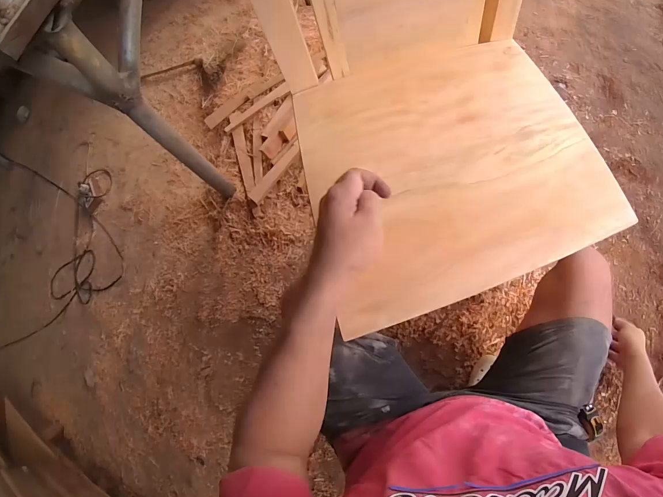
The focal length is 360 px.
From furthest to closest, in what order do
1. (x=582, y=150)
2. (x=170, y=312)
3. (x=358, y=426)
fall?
(x=170, y=312) > (x=358, y=426) > (x=582, y=150)

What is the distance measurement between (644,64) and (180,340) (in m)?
1.829

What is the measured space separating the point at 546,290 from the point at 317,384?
435mm

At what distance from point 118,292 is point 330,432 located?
883 mm

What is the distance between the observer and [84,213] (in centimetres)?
113.3

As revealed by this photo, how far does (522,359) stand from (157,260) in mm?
1040

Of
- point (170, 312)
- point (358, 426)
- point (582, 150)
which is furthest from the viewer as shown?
point (170, 312)

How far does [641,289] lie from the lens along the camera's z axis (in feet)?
2.171

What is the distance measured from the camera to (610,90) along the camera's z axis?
81.8 cm

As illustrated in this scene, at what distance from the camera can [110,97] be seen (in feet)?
1.745

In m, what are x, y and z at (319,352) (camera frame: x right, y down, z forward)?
(-0.016, 0.110, 0.367)

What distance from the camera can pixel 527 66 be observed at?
46.7 centimetres

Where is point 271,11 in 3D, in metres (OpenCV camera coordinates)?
(-0.095, -0.303, 0.383)

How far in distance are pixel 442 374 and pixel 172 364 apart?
764 millimetres

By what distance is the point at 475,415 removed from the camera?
1.229 ft

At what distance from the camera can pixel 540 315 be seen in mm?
520

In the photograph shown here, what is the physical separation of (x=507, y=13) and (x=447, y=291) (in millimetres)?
460

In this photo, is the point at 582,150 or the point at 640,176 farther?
the point at 640,176

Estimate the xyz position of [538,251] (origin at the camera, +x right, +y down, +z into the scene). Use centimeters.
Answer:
(26.2, 0.5, 39.6)

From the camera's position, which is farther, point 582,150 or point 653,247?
point 653,247

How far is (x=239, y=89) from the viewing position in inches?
42.67

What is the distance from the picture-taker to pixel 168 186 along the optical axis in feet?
3.674
